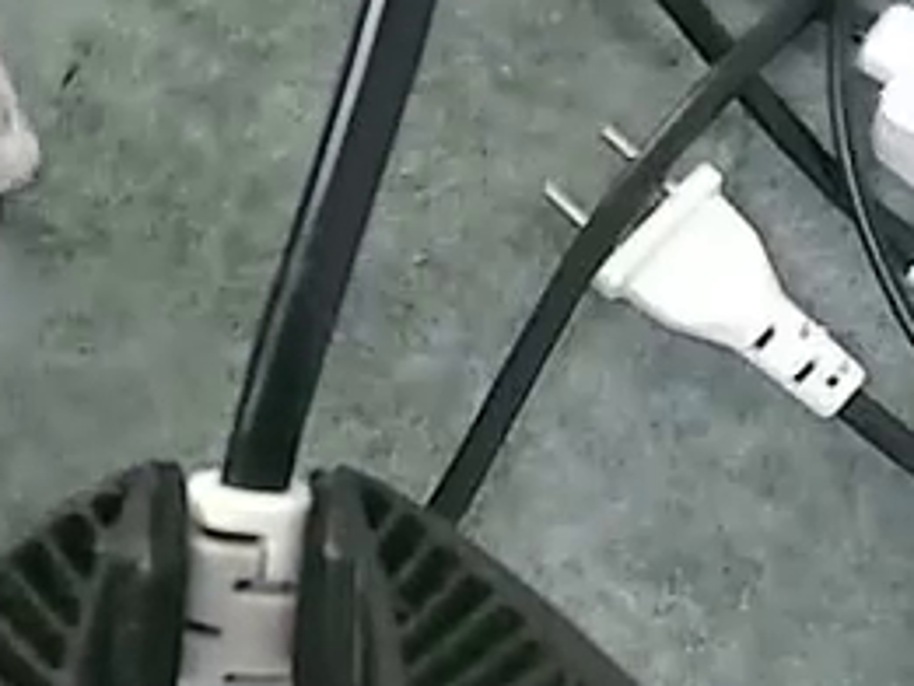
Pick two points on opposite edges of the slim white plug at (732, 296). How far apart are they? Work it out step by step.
Actual size ≈ 3.9 cm
Opposite edges: (646, 220), (848, 398)
Size in the image = √((848 - 646)² + (398 - 220)²) = 269 px
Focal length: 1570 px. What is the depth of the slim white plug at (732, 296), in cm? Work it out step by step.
Depth = focal length · actual size / size in the image = 1570 · 3.9 / 269 = 22.8 cm
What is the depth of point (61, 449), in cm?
24.3
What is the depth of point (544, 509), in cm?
23.9
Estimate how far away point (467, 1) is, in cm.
25.6
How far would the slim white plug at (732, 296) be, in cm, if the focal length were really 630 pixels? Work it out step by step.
Depth = focal length · actual size / size in the image = 630 · 3.9 / 269 = 9.1 cm
